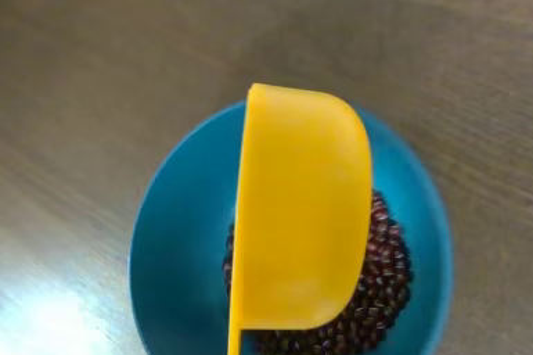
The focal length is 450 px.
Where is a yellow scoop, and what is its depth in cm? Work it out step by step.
Pixel: (303, 179)
Edges: (234, 247), (363, 257)
Size in pixels = sqrt((363 - 234)^2 + (257 - 247)^2) = 129 px
Actual size ≈ 3.1 cm
Distance = focal length * actual size / size in pixels = 450 * 3.1 / 129 = 10.8 cm
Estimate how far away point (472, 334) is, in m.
0.264
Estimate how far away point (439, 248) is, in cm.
18.5
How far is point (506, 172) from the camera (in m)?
0.267
